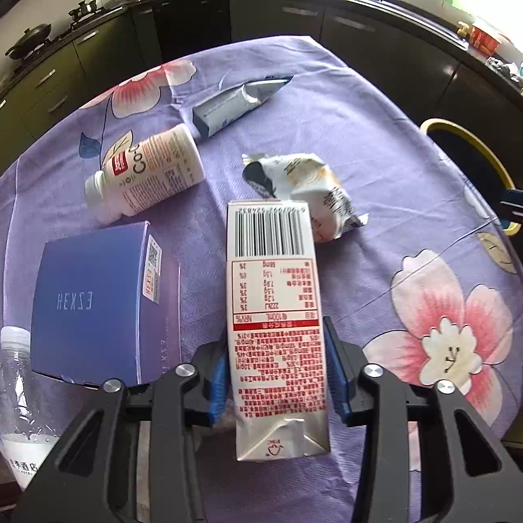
the carton or the table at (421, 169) nearer camera:
carton
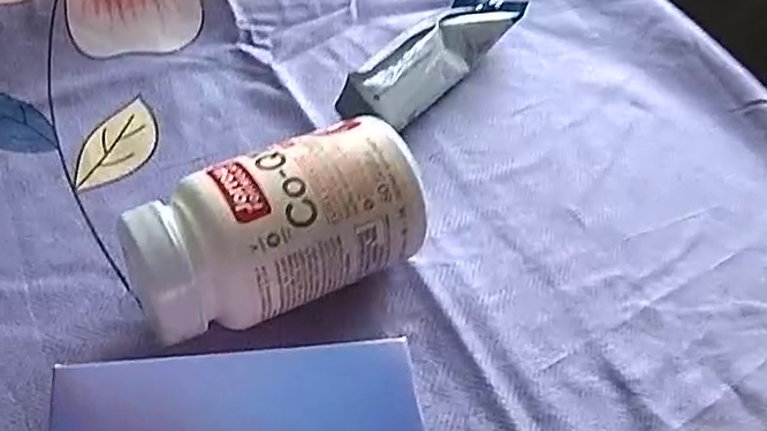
the white pill bottle or the grey pouch nearer camera:
white pill bottle
